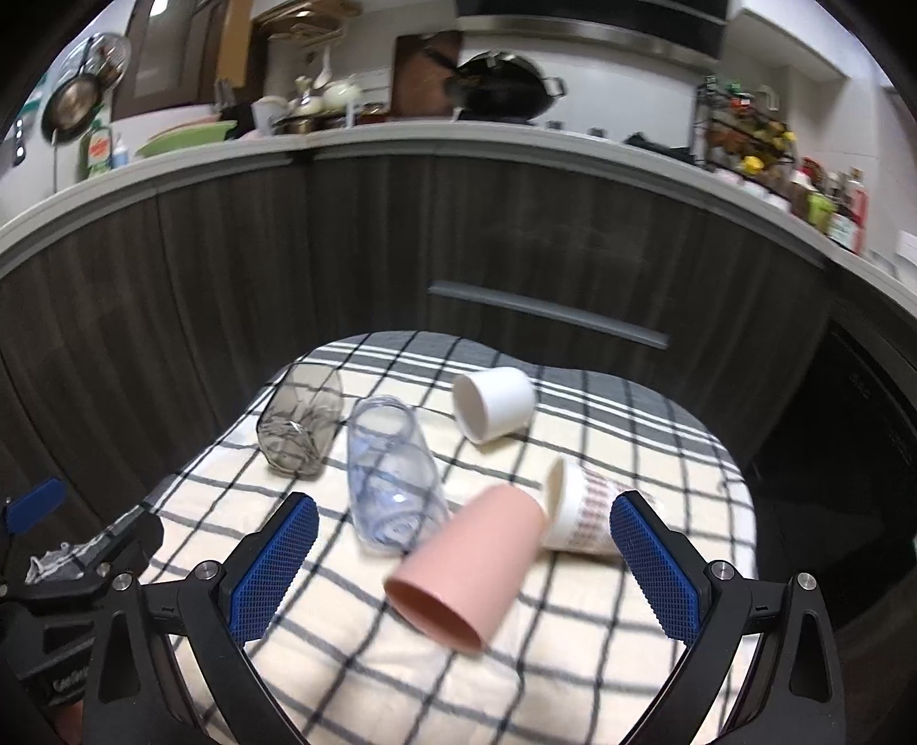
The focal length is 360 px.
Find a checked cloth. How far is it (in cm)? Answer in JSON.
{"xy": [356, 659], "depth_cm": 17.4}
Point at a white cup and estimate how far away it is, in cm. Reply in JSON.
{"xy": [493, 404], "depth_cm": 31.0}
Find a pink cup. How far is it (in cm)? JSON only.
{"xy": [467, 568], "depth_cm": 17.6}
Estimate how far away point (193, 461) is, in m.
0.281
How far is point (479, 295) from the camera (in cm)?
80.6
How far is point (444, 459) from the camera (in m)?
0.329
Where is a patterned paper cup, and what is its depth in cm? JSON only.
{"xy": [585, 508], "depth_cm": 22.3}
